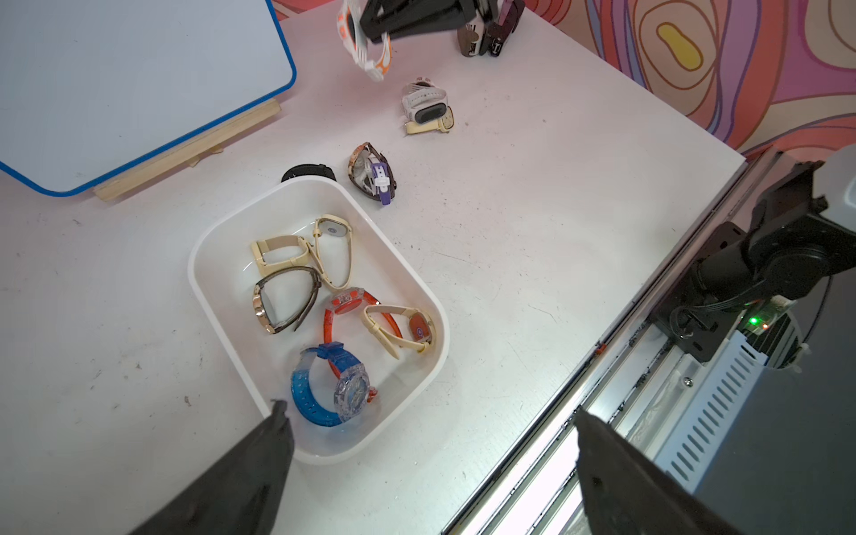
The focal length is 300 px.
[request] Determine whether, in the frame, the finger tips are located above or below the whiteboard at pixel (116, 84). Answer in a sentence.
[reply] The finger tips appear below the whiteboard at pixel (116, 84) in the frame.
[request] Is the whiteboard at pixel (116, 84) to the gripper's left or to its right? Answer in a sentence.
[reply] To grasp the whiteboard, the jaws have to slide left.
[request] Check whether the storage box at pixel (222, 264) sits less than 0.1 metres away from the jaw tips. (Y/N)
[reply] N
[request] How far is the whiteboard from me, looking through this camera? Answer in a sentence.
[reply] The distance between the lens and the whiteboard is 0.296 metres.
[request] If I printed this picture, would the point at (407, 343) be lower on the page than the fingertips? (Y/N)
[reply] N.
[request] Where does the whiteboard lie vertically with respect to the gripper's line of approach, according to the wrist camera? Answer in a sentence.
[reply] From the hand camera's perspective, the whiteboard is offset from the gripper centerline by 0.103 metres up.
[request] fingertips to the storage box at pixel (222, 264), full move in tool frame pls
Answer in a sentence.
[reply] Using the gripper's own axes, the move from the fingertips to the storage box at pixel (222, 264) is 0.212 metres left, 0.051 metres down and 0.211 metres forward.
